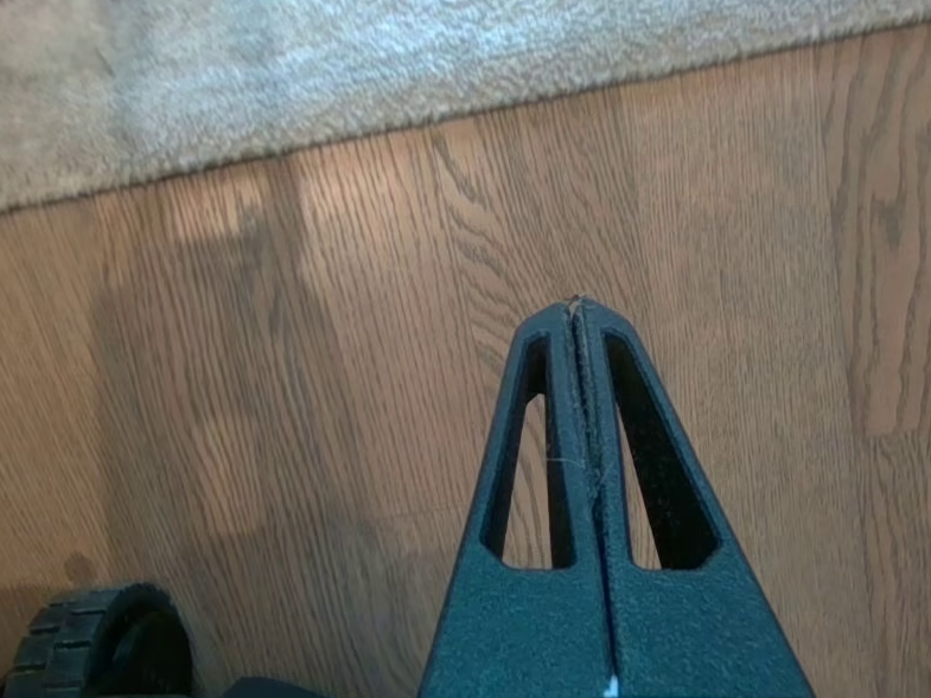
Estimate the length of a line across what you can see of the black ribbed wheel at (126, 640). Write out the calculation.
Actual size ≈ 11.3 cm
Edges: (18, 648), (186, 637)
Size in pixels = √((186 − 18)² + (648 − 637)²) = 168 px
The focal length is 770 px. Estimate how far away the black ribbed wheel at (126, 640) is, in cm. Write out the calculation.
Depth = focal length × actual size / size in pixels = 770 × 11.3 / 168 = 51.8 cm
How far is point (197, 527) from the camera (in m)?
0.580
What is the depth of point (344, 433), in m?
0.557
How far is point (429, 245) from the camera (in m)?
0.524
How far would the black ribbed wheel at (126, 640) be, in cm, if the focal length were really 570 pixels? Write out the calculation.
Depth = focal length × actual size / size in pixels = 570 × 11.3 / 168 = 38.3 cm
